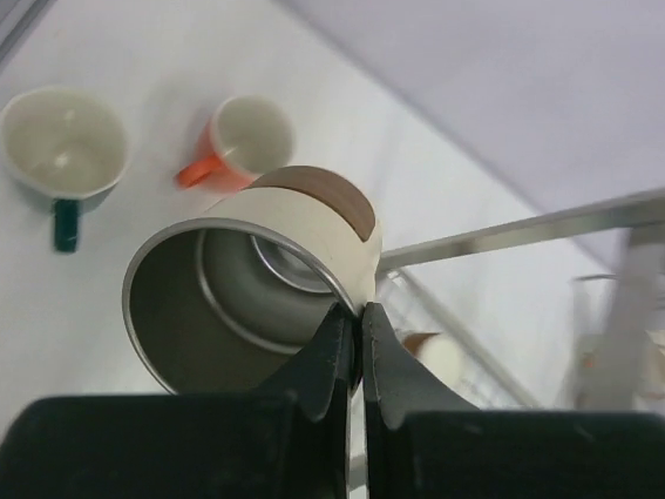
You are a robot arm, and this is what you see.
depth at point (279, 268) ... 19.0 cm
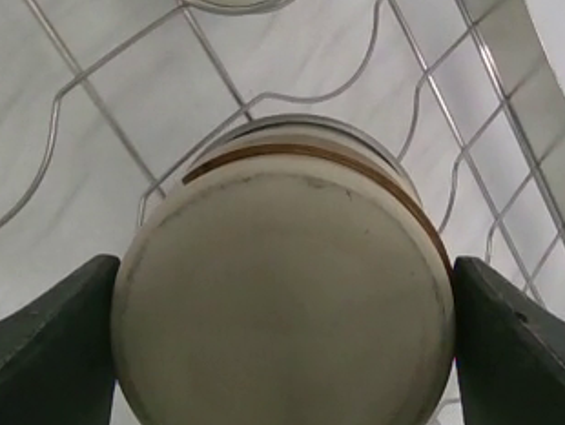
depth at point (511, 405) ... 10.4 cm
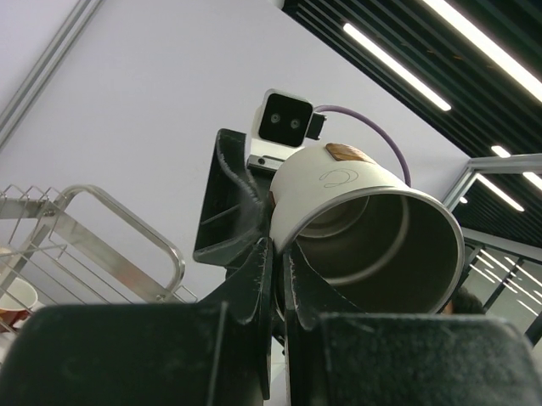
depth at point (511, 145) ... 258.6 cm
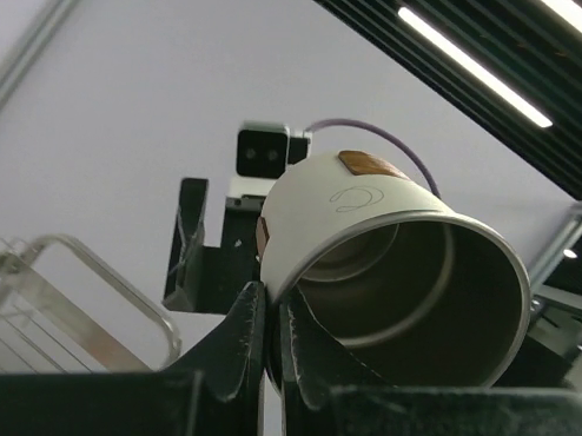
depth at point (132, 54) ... 86.1 cm
